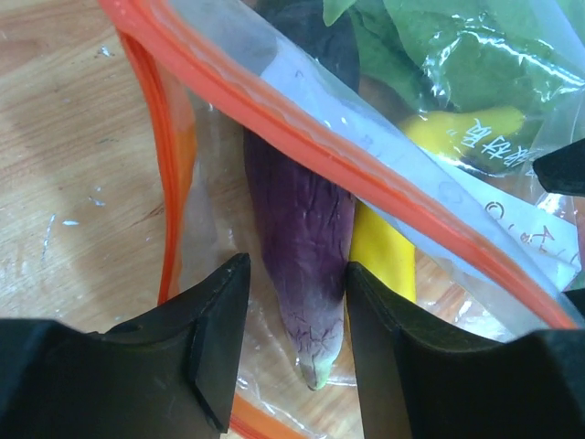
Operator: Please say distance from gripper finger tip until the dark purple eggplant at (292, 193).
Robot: 1.6 inches
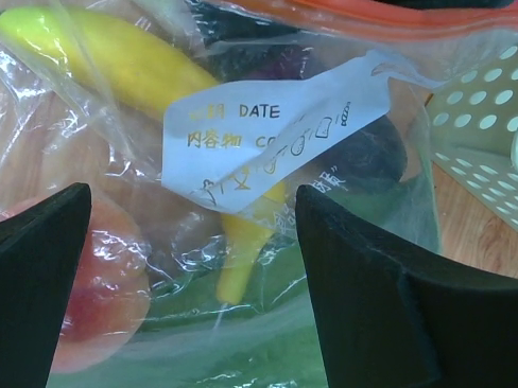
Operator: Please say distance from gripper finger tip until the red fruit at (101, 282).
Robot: 1.9 inches
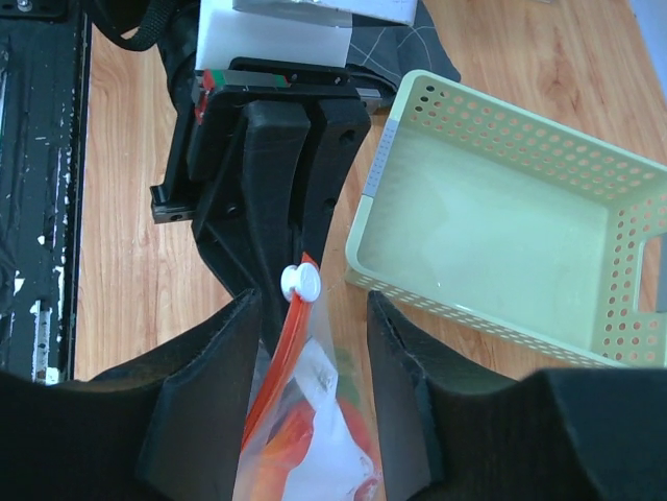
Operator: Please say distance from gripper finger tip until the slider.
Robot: 0.7 inches
